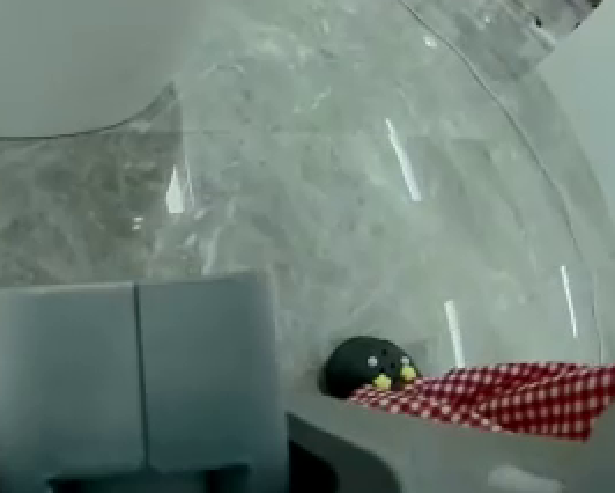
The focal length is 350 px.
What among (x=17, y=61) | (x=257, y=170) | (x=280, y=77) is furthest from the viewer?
(x=280, y=77)

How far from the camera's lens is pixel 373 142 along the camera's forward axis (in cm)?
74.7

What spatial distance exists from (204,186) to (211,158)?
0.180ft

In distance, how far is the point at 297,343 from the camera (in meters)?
0.544

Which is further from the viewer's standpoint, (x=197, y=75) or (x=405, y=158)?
(x=405, y=158)

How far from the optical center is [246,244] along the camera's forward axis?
0.545 metres

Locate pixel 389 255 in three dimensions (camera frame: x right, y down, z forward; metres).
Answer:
(0.145, 0.017, 0.675)

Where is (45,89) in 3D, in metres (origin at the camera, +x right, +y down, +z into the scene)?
(-0.315, -0.204, 0.328)

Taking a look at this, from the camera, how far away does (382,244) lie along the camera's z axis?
674 millimetres

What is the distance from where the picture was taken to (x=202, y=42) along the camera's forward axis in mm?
634

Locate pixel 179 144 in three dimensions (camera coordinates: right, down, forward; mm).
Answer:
(-202, -169, 539)

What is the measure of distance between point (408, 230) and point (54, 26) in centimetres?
66.3

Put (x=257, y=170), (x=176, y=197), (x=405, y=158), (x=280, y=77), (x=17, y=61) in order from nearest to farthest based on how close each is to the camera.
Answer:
1. (x=17, y=61)
2. (x=176, y=197)
3. (x=257, y=170)
4. (x=280, y=77)
5. (x=405, y=158)

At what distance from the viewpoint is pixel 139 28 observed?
1.051 feet

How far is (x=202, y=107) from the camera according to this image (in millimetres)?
583

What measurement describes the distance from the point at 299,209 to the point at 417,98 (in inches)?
19.28

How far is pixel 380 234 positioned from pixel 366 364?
0.781 ft

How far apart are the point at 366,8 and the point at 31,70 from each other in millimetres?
954

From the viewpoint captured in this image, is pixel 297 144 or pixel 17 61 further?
pixel 297 144

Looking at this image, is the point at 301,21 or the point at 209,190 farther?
the point at 301,21

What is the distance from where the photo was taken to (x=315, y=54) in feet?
2.520

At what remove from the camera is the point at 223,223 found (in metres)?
0.537

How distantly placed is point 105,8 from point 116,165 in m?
0.266
